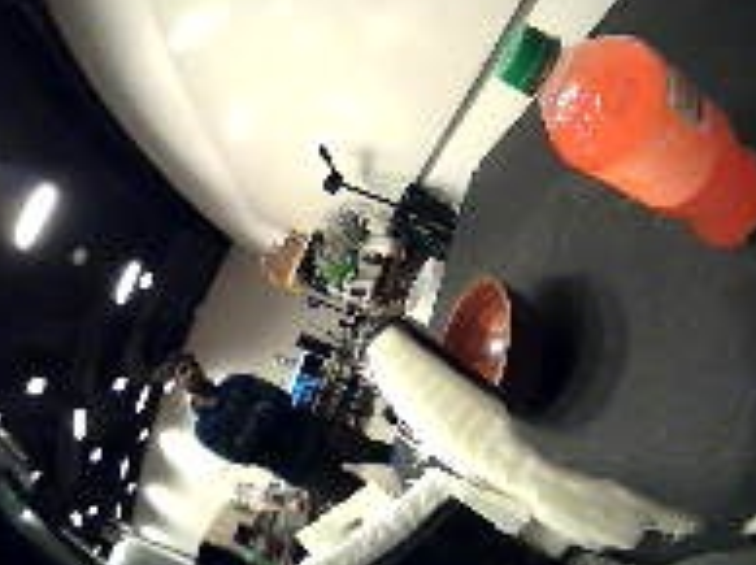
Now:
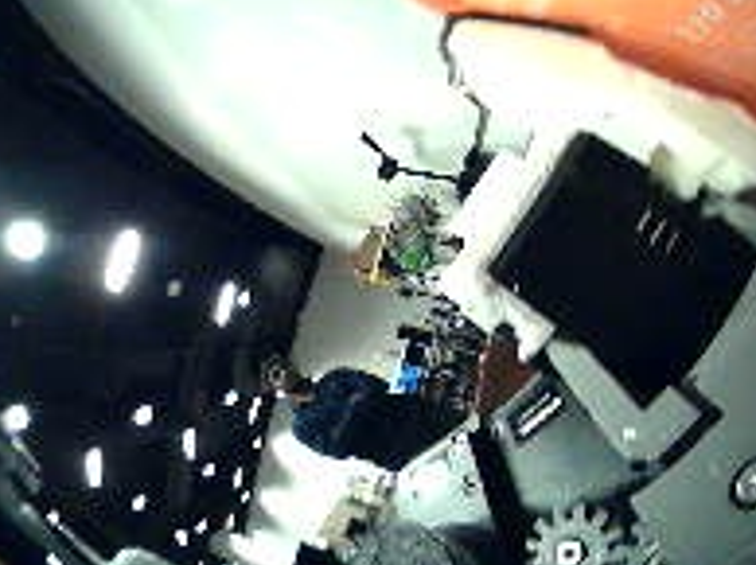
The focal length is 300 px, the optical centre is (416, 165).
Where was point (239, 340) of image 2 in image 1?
[136, 322]
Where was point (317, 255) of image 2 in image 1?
[225, 249]
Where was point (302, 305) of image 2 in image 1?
[202, 298]
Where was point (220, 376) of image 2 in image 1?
[111, 355]
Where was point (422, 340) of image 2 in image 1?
[322, 352]
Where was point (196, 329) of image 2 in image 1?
[95, 302]
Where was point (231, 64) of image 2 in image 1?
[207, 45]
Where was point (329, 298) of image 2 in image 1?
[233, 295]
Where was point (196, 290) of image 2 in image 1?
[101, 262]
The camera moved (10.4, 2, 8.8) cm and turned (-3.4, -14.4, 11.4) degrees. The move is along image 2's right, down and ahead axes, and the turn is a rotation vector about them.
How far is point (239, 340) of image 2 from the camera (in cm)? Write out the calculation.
Same point in image 1: (136, 322)
Lens distortion: too large to triangulate
Depth ≈ 409.9 cm
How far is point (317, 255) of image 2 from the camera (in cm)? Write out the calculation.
Same point in image 1: (225, 249)
Lens distortion: too large to triangulate
Depth ≈ 639.4 cm
